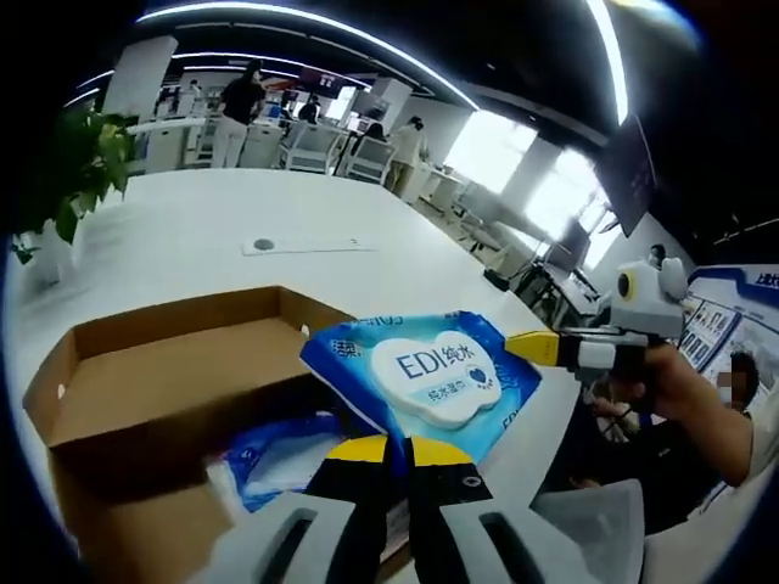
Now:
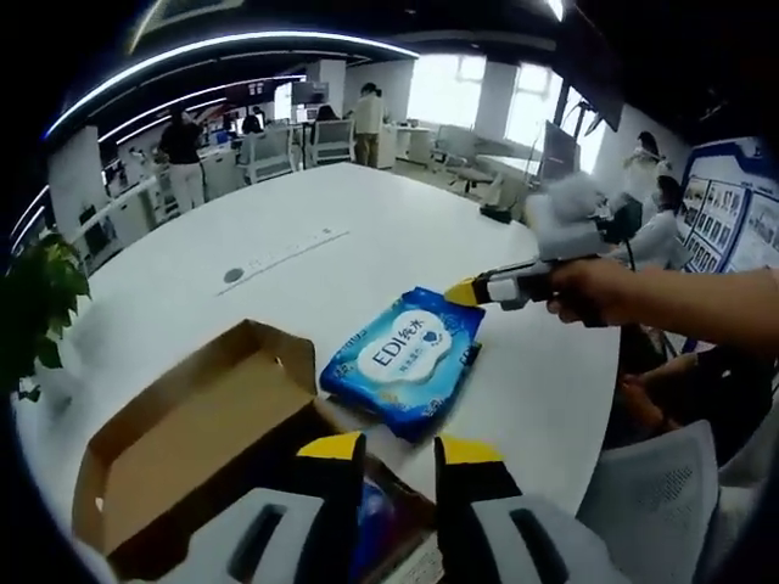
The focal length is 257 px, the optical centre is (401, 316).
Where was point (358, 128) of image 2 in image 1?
[396, 156]
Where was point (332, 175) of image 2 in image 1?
[369, 194]
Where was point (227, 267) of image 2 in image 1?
[259, 234]
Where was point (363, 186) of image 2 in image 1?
[392, 214]
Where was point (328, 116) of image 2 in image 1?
[376, 134]
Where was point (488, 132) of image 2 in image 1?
[512, 202]
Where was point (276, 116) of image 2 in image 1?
[328, 113]
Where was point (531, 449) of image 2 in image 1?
[484, 472]
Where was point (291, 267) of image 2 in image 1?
[318, 259]
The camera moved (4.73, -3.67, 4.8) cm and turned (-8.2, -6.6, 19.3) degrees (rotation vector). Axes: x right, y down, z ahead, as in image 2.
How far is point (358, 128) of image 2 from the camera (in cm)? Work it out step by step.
In image 1: (396, 156)
Lens distortion: too large to triangulate
Estimated depth ≈ 257.9 cm
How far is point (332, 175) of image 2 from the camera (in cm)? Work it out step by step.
In image 1: (369, 194)
Lens distortion: too large to triangulate
Estimated depth ≈ 82.1 cm
